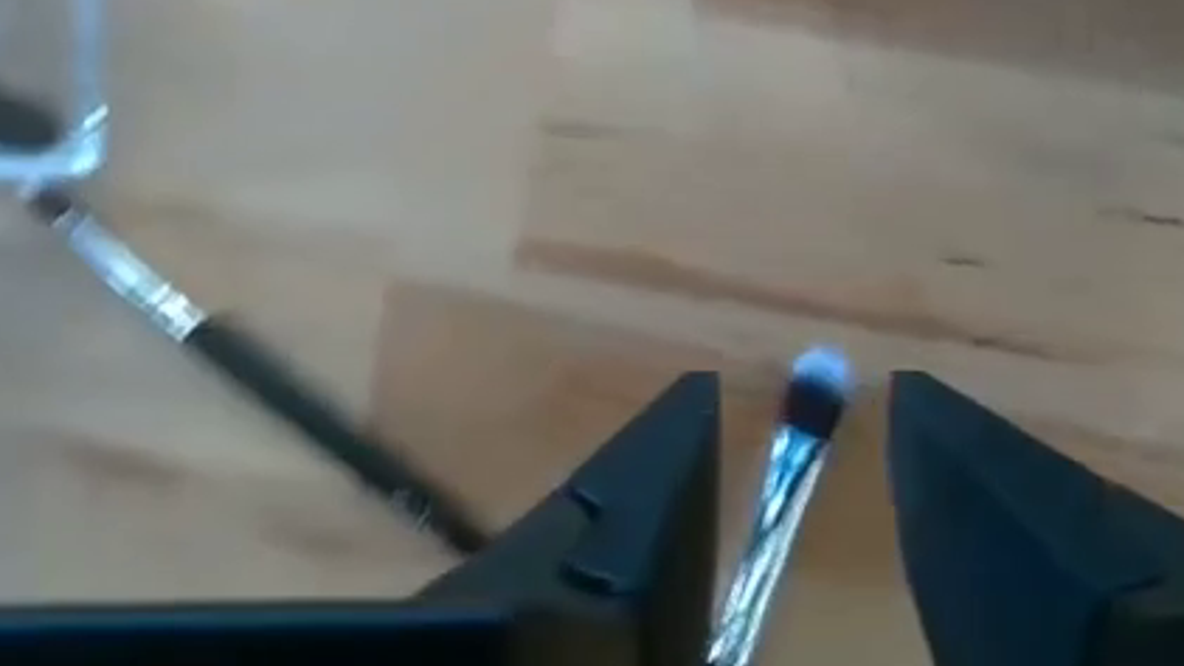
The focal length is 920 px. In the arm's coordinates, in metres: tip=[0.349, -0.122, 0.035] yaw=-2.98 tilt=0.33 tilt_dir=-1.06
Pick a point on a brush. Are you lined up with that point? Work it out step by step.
Brush: at (777, 498)
Where the gripper would land: (826, 348)
Offset right in the picture ~ -0.008 m
Offset up in the picture ~ -0.025 m
Picture right, in the arm's axes = (cos(yaw), sin(yaw)) = (cos(-2.98), sin(-2.98)) = (-0.987, -0.161)
Picture up, in the arm's axes = (-sin(yaw), cos(yaw)) = (0.161, -0.987)
Move = offset right * picture right + offset up * picture up = -0.008 * (-0.987, -0.161) + (-0.025) * (0.161, -0.987) = (0.004, 0.026) m
New position = tip + move = (0.349, -0.122) + (0.004, 0.026) = (0.353, -0.096) m
Distance to move = sqrt(0.004**2 + 0.026**2) = 0.026 m
Lined up (within 0.02 m)? 0.026 >= 0.02, so no
